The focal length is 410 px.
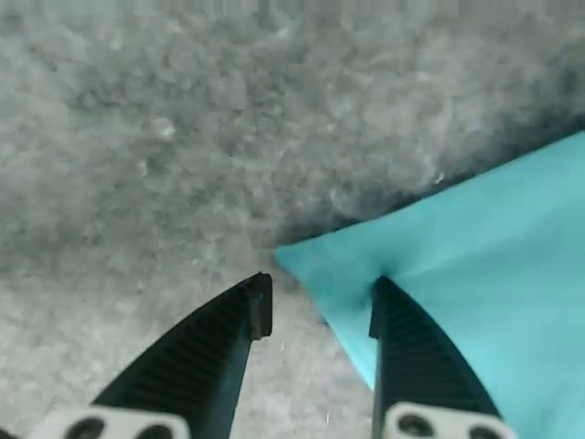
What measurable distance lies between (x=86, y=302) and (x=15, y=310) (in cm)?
3.0

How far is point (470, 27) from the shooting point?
0.336 feet

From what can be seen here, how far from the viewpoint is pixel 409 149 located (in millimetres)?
119

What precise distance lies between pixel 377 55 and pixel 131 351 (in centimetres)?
14.5

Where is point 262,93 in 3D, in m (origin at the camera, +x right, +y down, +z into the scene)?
(-0.007, -0.032, 0.110)

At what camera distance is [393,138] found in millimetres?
117

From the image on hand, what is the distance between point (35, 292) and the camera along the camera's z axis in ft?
0.507

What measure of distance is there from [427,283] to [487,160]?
0.138 ft

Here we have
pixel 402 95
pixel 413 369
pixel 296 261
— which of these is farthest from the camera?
pixel 296 261

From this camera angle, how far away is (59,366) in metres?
0.177

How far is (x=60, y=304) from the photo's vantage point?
0.517ft

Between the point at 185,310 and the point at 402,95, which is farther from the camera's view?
the point at 185,310

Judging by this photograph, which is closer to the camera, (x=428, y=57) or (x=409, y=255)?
(x=428, y=57)

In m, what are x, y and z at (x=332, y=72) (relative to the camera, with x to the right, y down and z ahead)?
(0.011, -0.037, 0.107)

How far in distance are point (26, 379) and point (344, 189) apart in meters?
0.164

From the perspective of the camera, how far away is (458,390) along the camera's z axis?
0.081 metres

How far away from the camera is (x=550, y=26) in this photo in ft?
0.338

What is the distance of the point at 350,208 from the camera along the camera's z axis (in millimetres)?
129

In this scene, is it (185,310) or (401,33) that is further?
(185,310)

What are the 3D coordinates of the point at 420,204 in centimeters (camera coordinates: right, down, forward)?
(4.1, -0.3, 12.9)

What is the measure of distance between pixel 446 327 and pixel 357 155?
0.218ft

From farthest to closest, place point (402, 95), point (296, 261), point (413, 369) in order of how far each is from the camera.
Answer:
point (296, 261)
point (402, 95)
point (413, 369)

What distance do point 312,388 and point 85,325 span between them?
3.69 inches
